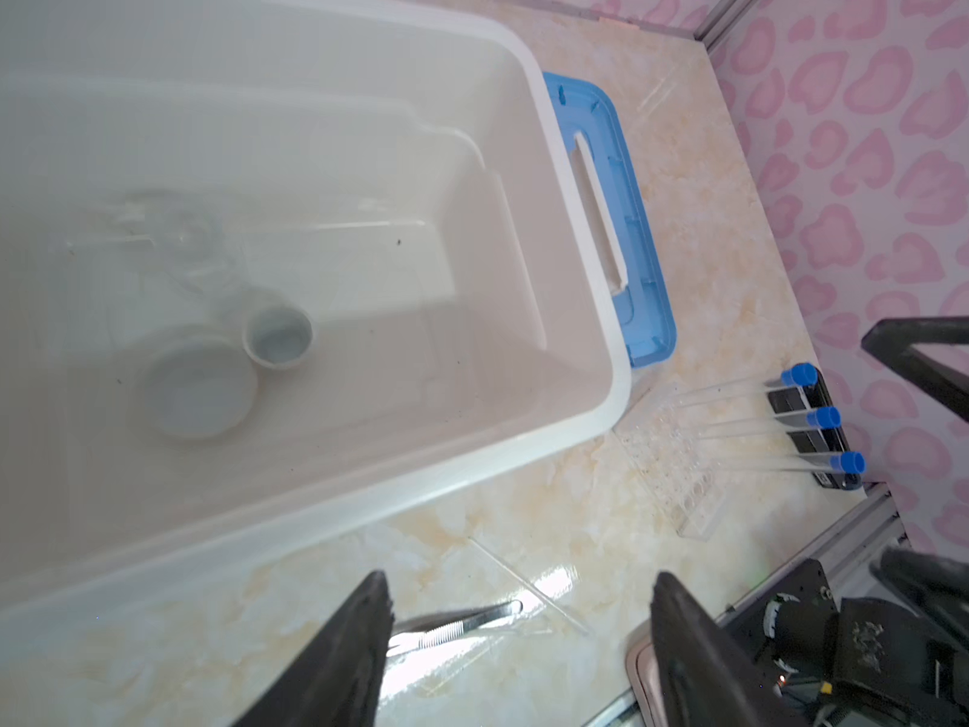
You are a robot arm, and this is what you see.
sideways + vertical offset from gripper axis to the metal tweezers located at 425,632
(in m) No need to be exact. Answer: left 0.07; down 0.23
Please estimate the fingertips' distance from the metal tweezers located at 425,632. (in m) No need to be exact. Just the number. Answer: 0.27
